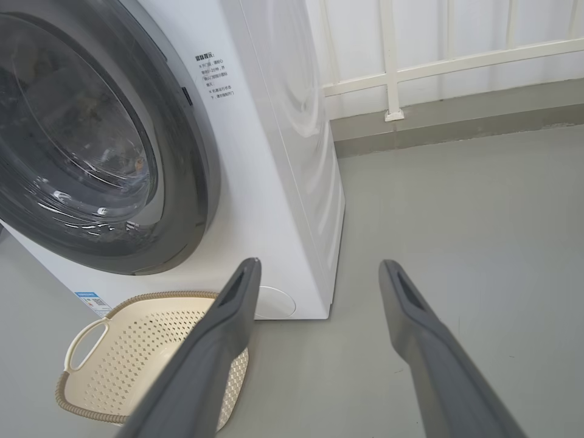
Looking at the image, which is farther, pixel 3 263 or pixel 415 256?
pixel 3 263

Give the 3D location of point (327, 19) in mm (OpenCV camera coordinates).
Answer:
(119, -653, 953)

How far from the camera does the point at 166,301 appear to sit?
57.8 cm

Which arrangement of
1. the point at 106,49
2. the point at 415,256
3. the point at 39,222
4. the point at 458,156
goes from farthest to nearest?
the point at 458,156
the point at 415,256
the point at 39,222
the point at 106,49

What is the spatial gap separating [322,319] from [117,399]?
405mm

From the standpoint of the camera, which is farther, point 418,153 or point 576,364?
point 418,153

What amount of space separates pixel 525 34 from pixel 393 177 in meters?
0.63

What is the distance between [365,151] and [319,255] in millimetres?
665

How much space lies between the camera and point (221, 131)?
35.8 cm

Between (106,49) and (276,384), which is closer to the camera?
(106,49)

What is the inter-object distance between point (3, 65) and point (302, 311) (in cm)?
55.6

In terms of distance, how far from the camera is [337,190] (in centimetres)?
73.9

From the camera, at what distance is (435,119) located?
0.99 metres

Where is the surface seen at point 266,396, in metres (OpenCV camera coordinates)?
(-0.040, 0.289, 0.483)

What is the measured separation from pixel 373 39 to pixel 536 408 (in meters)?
1.04

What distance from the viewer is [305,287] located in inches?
19.56

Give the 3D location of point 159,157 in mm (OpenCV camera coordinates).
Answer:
(-153, -71, 353)

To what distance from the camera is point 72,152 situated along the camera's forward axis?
502mm

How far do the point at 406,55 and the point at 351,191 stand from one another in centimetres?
52.3

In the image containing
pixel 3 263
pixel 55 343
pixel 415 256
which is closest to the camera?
pixel 415 256

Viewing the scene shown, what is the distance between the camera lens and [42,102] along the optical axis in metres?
0.43

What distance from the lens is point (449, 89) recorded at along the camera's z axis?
1059mm

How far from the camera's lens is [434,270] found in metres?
0.58
